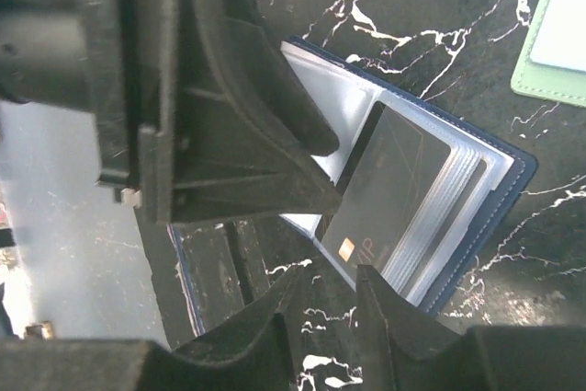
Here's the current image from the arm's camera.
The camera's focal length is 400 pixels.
The card holder at <430, 178> lies ahead of the gripper tips, along the gripper axis, by 4.8 cm.
The card holder at <430, 178> lies to the gripper's right.
